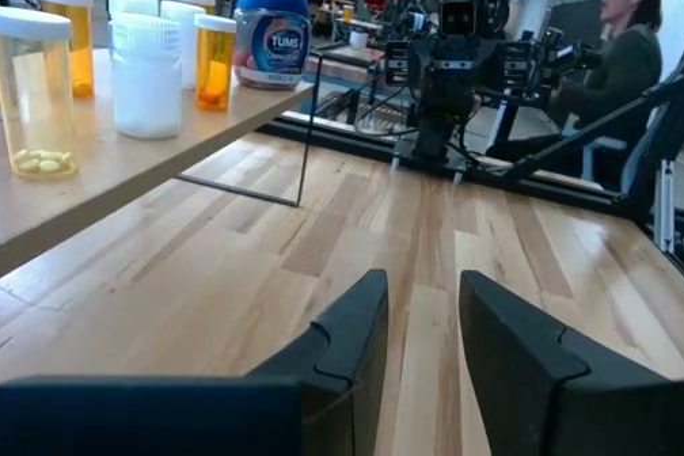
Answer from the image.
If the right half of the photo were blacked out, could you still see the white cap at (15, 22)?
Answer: yes
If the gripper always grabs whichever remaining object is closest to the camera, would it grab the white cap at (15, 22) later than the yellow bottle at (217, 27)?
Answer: no
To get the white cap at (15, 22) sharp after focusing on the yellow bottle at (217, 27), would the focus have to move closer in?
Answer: yes
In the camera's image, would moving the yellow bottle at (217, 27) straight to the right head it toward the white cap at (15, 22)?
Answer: no
